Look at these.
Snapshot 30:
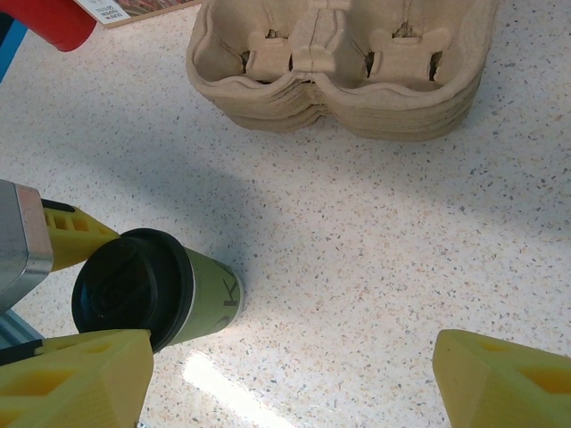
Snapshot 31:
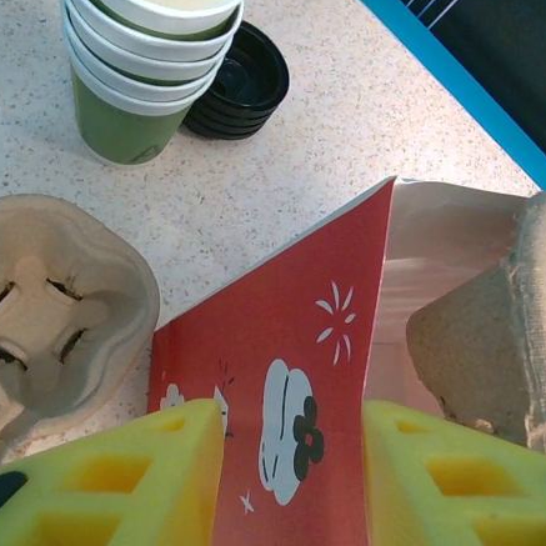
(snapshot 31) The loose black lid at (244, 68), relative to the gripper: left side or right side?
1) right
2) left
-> 2
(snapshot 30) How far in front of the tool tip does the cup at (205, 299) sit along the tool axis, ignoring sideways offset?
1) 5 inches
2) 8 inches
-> 1
